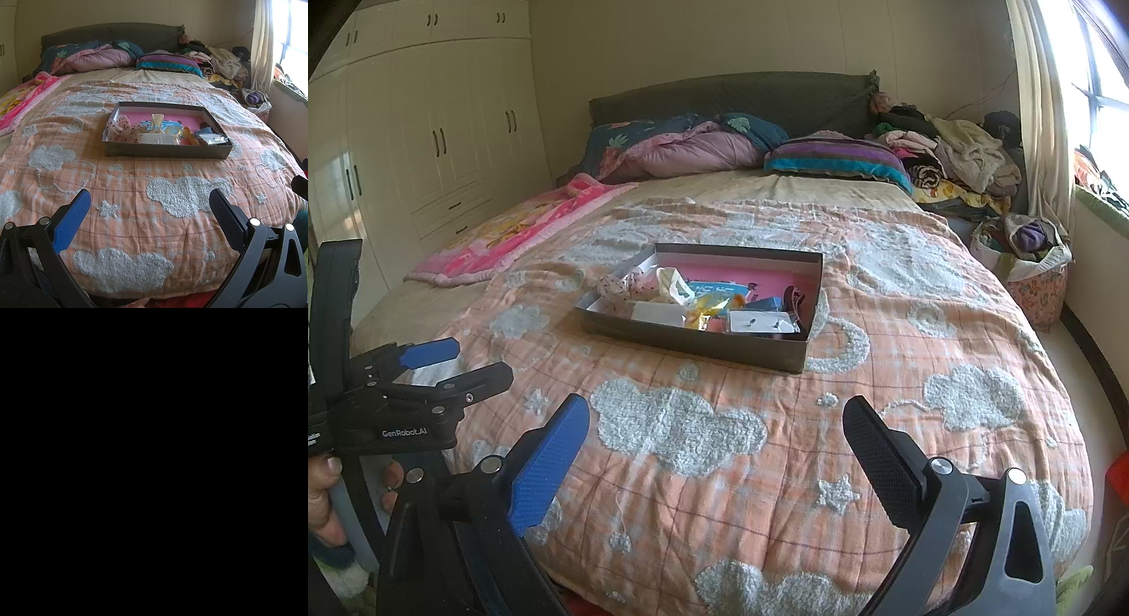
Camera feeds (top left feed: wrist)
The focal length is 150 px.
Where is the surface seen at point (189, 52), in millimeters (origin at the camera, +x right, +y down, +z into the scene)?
(439, -1229, 1421)

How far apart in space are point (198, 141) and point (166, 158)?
0.089 meters

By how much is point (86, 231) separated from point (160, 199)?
5.32 inches

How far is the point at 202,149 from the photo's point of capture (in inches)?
12.22

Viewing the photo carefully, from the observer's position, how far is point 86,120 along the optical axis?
0.390 metres

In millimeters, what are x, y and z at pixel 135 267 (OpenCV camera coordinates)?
(-26, 168, 166)

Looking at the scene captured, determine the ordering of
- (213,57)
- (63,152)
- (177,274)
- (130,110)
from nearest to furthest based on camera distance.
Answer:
(177,274) < (63,152) < (130,110) < (213,57)

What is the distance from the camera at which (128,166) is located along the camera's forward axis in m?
0.293

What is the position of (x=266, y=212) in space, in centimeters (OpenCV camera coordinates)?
(24.8, 12.8, 22.9)

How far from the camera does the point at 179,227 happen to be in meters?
0.212

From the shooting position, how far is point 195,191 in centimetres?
26.8

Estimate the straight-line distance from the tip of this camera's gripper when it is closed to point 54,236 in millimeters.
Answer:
91

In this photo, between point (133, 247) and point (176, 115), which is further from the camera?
point (176, 115)

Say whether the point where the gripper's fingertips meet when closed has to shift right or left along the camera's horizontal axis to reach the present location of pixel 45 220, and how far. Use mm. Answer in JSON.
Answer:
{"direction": "left", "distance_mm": 58}

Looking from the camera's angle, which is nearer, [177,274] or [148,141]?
[177,274]

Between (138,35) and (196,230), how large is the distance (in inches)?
86.96

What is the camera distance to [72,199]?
21.9 centimetres

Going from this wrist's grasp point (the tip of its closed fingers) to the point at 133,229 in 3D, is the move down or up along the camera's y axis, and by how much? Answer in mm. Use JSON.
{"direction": "down", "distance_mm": 85}

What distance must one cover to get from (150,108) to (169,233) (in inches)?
15.16

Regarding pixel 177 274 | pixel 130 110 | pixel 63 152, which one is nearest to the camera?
pixel 177 274

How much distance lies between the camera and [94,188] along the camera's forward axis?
0.798 feet

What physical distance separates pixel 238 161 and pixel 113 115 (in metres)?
0.365

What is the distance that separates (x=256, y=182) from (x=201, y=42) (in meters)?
2.134

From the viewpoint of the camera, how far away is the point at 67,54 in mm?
887

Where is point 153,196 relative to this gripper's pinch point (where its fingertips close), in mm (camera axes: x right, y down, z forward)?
(4, 42, 118)

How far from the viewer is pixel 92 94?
57.8cm
